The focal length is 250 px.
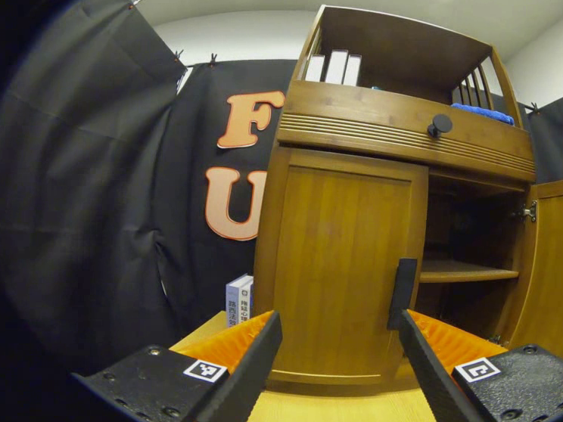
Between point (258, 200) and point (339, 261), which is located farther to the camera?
point (258, 200)

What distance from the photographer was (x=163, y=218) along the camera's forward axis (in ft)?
3.074

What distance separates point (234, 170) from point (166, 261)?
525mm

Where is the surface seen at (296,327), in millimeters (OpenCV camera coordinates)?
(13, 223, 366)

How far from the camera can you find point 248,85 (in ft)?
3.159

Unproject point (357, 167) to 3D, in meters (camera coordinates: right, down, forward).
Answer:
(0.118, -0.078, 0.361)

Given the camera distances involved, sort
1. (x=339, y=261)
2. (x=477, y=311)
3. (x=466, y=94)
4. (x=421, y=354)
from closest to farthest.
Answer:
(x=421, y=354) < (x=339, y=261) < (x=477, y=311) < (x=466, y=94)

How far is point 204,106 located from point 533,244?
1282mm

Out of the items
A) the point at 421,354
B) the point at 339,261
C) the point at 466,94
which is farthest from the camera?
the point at 466,94

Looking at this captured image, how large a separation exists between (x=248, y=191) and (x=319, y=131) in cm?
60.8

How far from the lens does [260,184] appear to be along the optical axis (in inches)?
36.78

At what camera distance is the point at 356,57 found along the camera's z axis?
1.525ft

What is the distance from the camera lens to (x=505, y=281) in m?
0.354

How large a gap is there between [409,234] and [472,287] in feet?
1.357

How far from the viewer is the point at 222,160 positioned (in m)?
0.965

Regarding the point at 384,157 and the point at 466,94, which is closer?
the point at 384,157

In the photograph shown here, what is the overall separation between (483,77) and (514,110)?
9.65 inches

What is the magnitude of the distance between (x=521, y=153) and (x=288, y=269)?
530 mm

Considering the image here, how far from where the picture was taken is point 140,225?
847mm

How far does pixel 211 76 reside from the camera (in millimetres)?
1005

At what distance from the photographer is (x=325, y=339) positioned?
1.174ft

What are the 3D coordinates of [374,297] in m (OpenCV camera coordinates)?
(0.141, 0.163, 0.349)

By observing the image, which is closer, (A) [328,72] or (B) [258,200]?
(A) [328,72]
